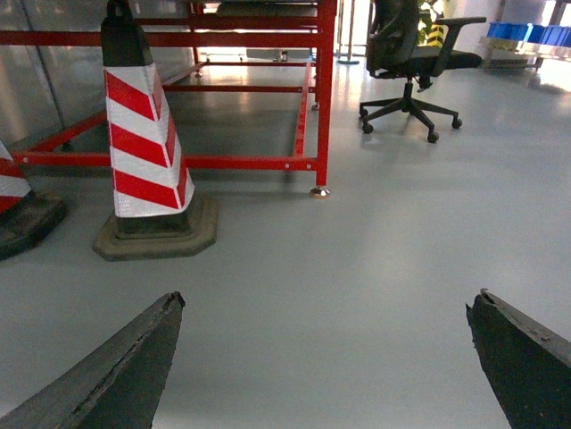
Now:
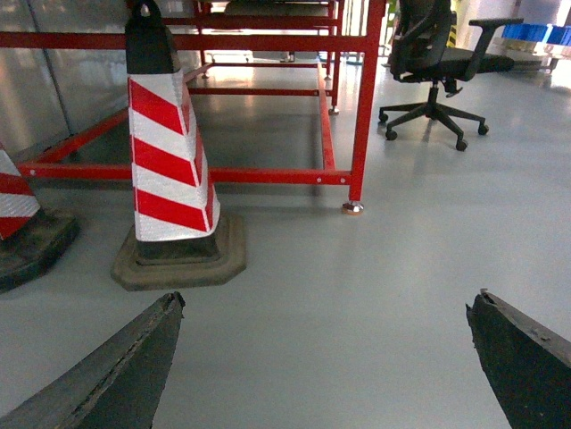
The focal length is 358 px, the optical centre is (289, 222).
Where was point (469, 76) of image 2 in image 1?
[438, 72]
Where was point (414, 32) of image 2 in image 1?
[386, 31]
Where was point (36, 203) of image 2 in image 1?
[27, 185]
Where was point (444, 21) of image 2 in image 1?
[412, 20]
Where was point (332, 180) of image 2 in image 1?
[299, 166]
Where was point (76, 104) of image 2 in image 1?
[69, 99]
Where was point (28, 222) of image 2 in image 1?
[19, 202]
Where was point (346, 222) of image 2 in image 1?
[313, 205]
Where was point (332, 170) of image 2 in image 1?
[299, 157]
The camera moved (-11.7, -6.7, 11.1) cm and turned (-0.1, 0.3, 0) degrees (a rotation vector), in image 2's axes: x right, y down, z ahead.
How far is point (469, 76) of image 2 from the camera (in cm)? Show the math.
Same point in image 1: (438, 72)
Lens distortion: small
Corrected for the turn = (438, 72) rotated by (0.1, -0.3, 0) degrees = (436, 72)
Shift in x = 436 - 469 = -33 px
Pixels from centre = 436 - 289 = 147 px
Depth = (focal length · move right - pixels from centre · move ahead) / shift = (358 · (-11.7) - 147 · 11.1) / (-33) = (-4188.6 - 1631.7) / (-33) = -5820.3 / (-33) = 176.4 cm
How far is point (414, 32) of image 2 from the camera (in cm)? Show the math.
Same point in image 1: (386, 31)
Lens distortion: small
Corrected for the turn = (386, 31) rotated by (0.1, -0.3, 0) degrees = (384, 30)
Shift in x = 384 - 414 = -30 px
Pixels from centre = 384 - 289 = 95 px
Depth = (focal length · move right - pixels from centre · move ahead) / shift = (358 · (-11.7) - 95 · 11.1) / (-30) = (-4188.6 - 1054.5) / (-30) = -5243.1 / (-30) = 174.8 cm
